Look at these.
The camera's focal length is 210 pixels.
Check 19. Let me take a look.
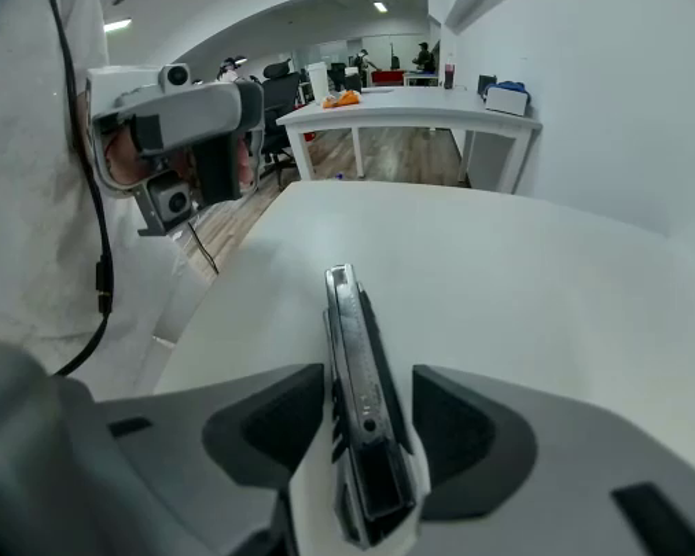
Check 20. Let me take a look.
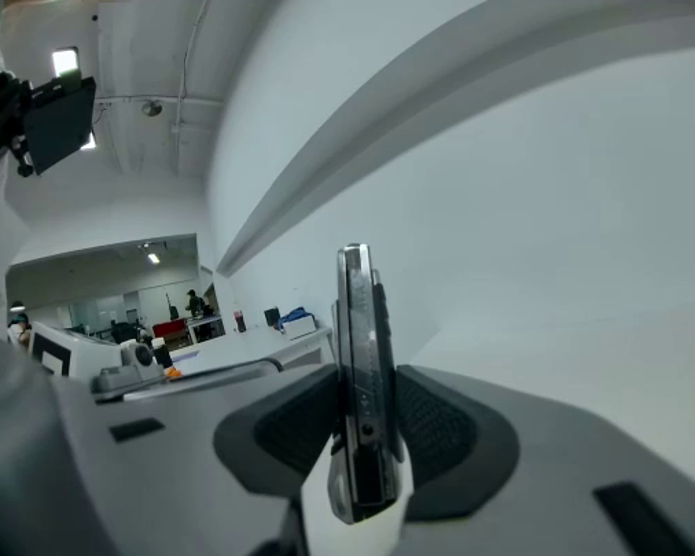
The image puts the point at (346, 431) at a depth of 4.0 inches.
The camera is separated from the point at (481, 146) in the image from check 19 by 39.0 inches.
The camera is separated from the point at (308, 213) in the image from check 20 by 39.8 inches.
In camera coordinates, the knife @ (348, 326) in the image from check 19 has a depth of 4.5 inches.
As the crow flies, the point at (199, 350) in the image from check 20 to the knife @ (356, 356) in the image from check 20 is 55.9 inches.
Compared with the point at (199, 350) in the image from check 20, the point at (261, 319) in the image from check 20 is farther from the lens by 33.8 inches.
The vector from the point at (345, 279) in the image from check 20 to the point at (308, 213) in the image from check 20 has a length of 38.0 inches.
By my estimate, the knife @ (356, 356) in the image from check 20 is 4.3 inches from the camera.
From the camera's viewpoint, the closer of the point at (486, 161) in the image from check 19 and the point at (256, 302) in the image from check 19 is the point at (256, 302) in the image from check 19.
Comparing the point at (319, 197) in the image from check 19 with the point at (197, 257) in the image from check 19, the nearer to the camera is the point at (319, 197) in the image from check 19.
